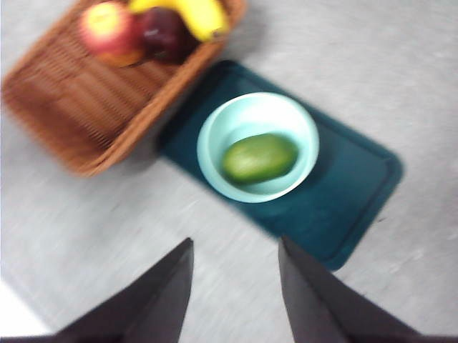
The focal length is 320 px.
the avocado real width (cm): 5.0
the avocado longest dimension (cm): 8.4
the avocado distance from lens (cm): 33.5
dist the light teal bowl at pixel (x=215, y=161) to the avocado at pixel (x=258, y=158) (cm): 5.2
